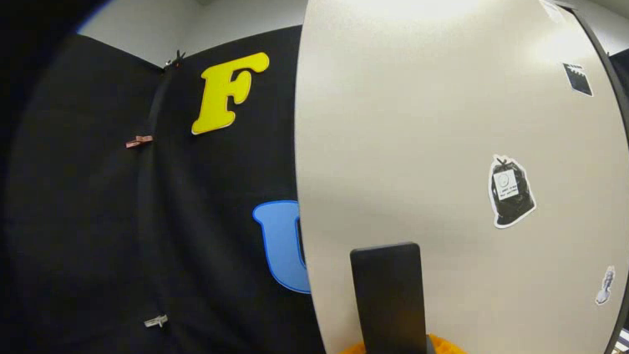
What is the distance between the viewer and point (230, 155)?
771 mm

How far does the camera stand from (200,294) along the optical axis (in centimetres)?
70.8

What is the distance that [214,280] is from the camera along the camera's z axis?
27.95 inches

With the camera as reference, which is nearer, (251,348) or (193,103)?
(251,348)

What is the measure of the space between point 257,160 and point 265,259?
0.299 m

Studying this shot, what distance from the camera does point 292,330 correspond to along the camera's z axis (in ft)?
2.120

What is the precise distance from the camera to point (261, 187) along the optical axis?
732mm

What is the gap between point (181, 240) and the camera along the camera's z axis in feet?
2.441

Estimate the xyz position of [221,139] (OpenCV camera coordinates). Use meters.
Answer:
(-0.285, -0.136, 0.789)

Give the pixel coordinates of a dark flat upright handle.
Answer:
[388, 302]

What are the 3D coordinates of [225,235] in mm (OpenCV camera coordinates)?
(-261, 170, 733)

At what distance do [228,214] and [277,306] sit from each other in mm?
317

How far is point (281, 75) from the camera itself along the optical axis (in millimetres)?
785

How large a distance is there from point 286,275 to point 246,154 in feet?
1.269

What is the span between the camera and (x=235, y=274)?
2.312ft

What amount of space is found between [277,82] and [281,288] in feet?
2.173
